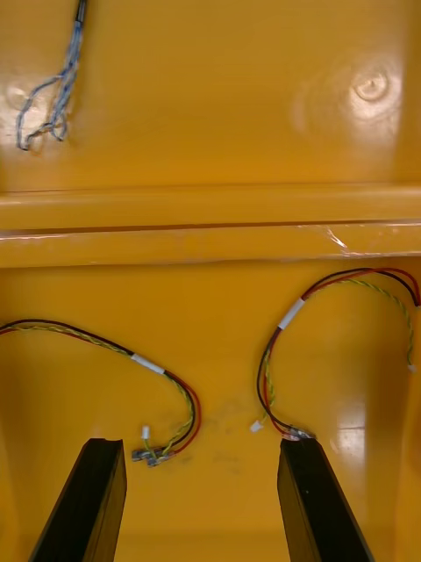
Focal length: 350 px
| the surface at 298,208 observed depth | 6.1 inches. |
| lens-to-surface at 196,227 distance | 6.2 inches. |
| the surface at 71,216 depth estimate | 6.2 inches. |
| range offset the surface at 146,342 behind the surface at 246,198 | 3.2 inches. |
